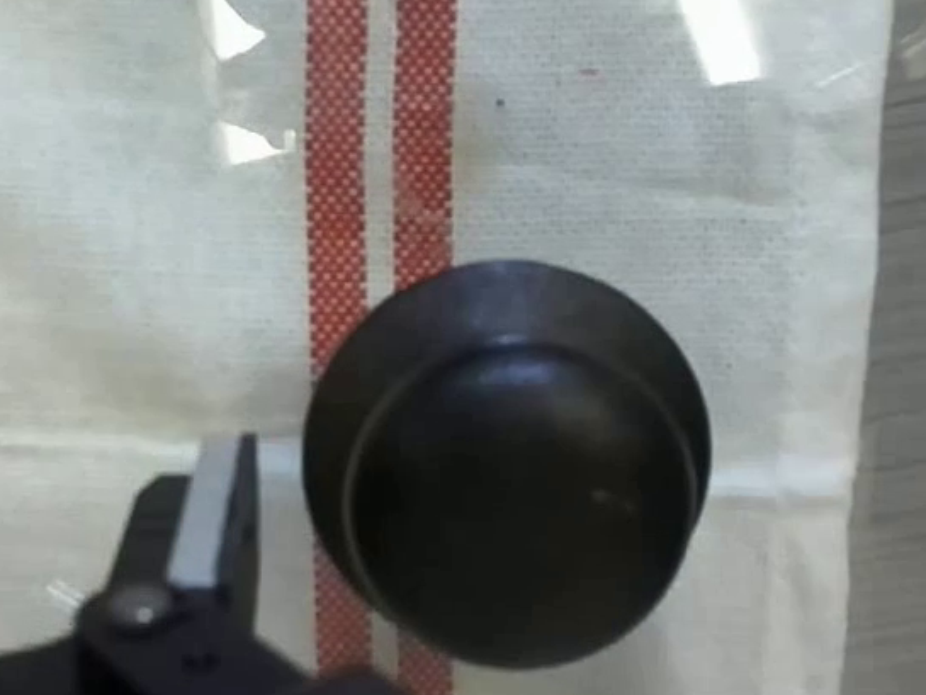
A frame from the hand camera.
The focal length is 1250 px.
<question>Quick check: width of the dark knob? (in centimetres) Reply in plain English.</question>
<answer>The span of the dark knob from edge to edge is 5.3 centimeters.</answer>
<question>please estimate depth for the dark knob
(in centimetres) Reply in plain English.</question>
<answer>The dark knob has a depth from the camera of 15.6 centimeters.</answer>
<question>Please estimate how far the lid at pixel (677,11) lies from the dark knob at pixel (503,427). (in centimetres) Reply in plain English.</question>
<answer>The distance separating the lid at pixel (677,11) and the dark knob at pixel (503,427) is roughly 8.4 centimeters.</answer>
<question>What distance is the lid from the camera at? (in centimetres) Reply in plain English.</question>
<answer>Seen from the camera, the lid lies at a depth of 19.9 centimeters.</answer>
